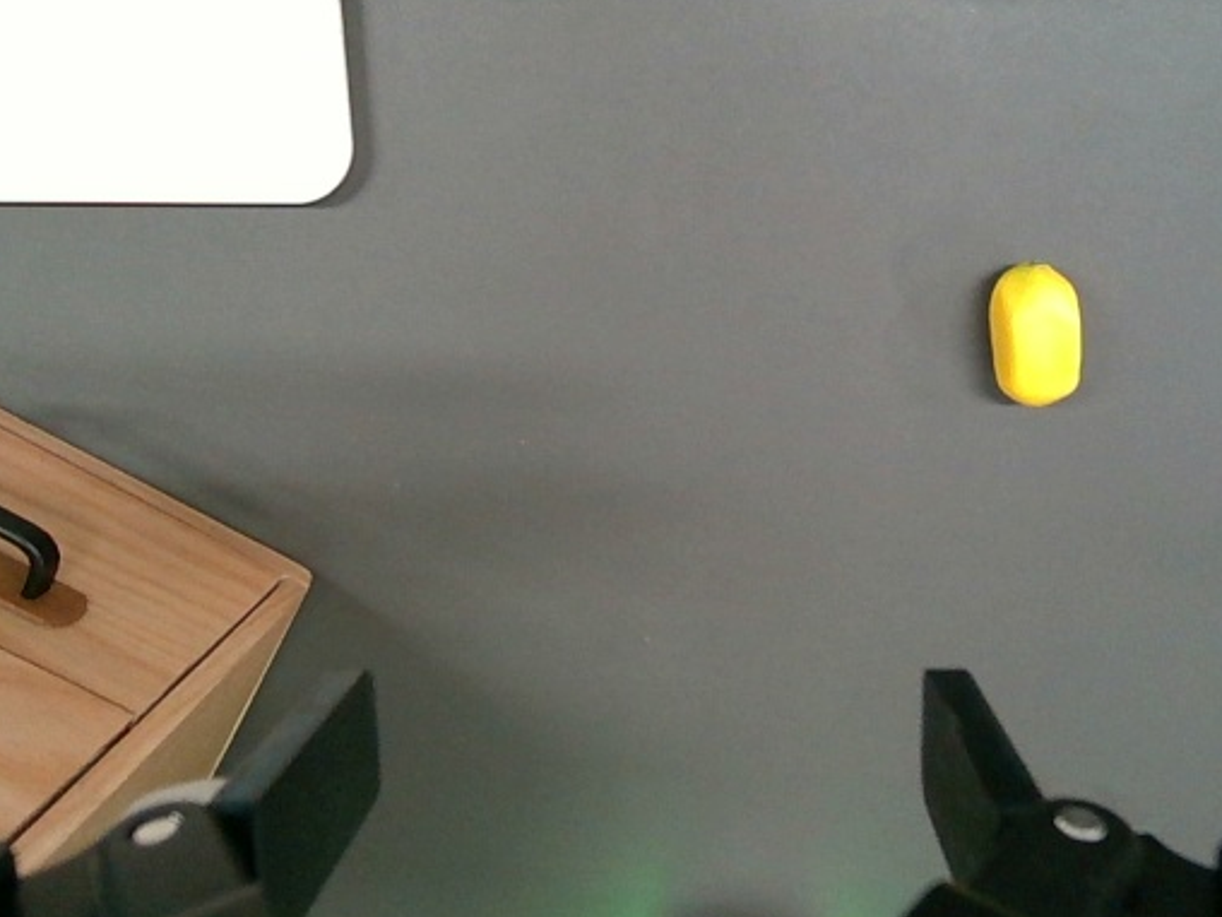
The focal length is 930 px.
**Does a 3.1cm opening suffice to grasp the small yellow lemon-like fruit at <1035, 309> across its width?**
No.

